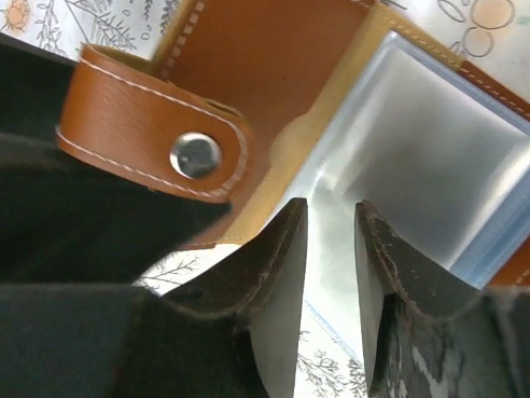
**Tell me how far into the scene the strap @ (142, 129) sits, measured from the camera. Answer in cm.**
9.9 centimetres

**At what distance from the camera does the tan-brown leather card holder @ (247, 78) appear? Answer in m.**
0.123 metres

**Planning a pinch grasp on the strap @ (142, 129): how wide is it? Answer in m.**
0.024 metres

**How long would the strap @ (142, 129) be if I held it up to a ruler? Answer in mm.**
41 millimetres

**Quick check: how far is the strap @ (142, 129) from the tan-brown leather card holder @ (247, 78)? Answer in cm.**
3.3 centimetres

